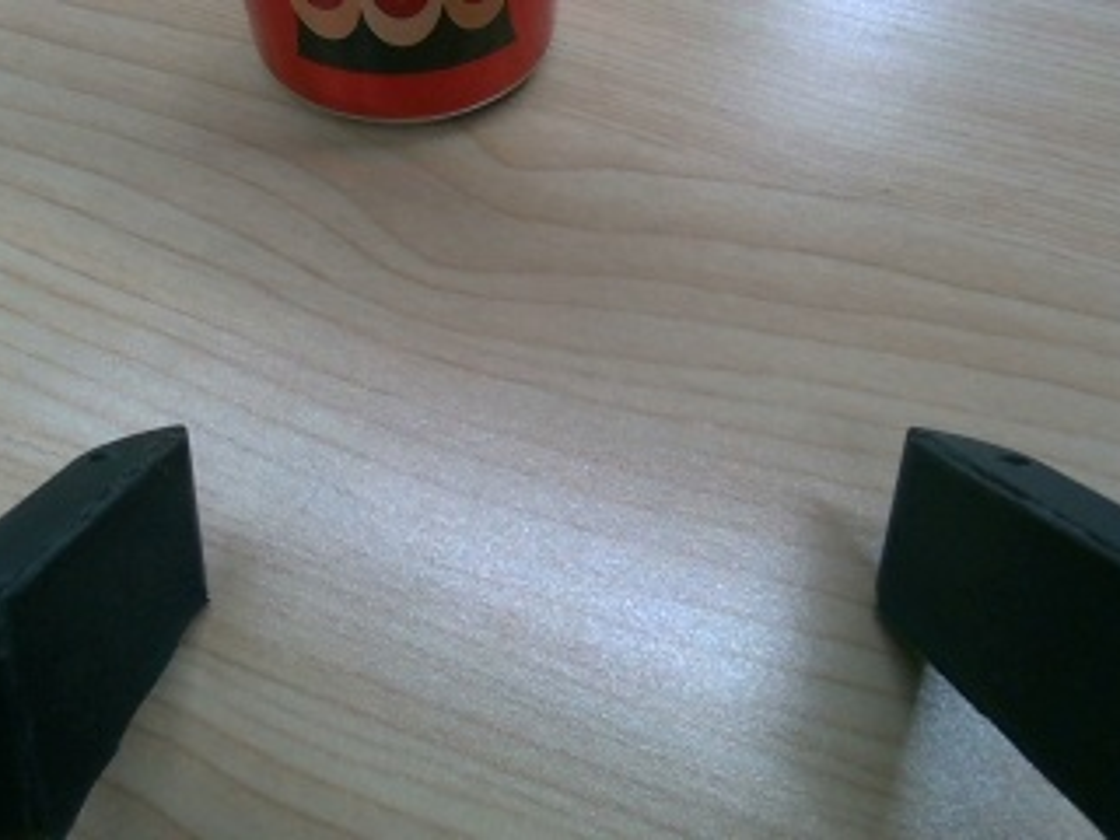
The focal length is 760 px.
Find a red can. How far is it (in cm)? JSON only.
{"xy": [386, 61], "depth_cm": 12.4}
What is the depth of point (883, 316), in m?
0.120
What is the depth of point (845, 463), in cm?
10.9
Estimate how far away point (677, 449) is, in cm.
11.0
